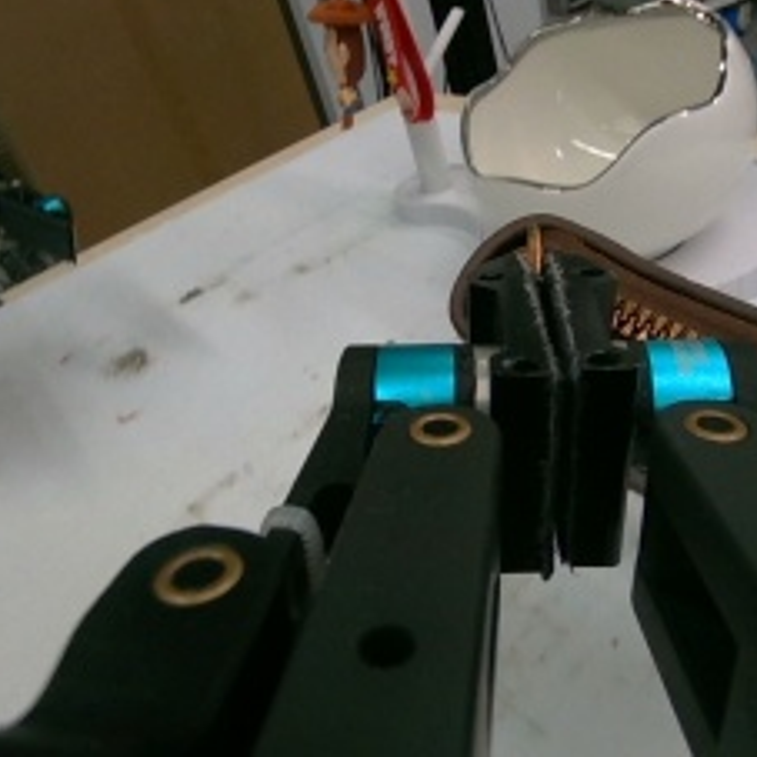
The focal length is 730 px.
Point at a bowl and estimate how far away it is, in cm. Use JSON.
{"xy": [615, 115], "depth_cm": 37.9}
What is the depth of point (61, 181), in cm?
172.5
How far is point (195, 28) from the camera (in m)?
1.736
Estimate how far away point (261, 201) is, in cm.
54.9
